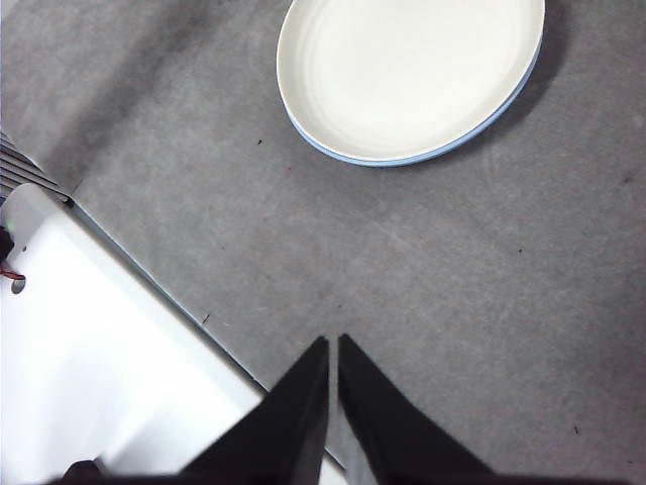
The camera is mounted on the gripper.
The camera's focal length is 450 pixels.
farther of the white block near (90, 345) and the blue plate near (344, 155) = white block
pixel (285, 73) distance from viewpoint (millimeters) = 380
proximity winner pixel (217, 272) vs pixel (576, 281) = pixel (576, 281)
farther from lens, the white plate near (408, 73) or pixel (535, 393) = white plate near (408, 73)
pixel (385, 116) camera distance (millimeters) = 356
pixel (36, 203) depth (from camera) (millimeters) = 473
